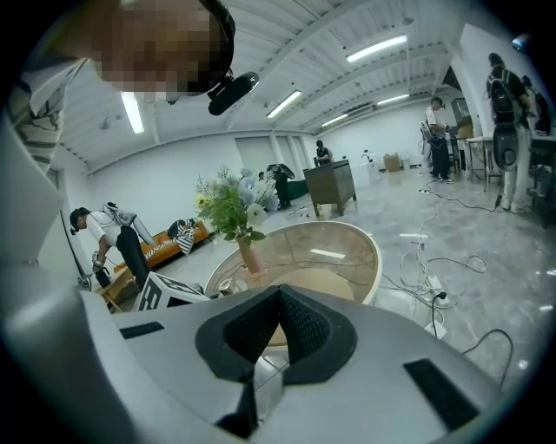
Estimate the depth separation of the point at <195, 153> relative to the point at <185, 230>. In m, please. 0.38 m.
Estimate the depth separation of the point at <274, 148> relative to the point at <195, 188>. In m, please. 1.50 m.
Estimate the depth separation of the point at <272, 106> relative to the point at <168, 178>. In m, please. 0.42 m.
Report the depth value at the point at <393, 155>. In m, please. 3.74 m.
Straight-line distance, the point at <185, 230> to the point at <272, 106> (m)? 3.80 m.
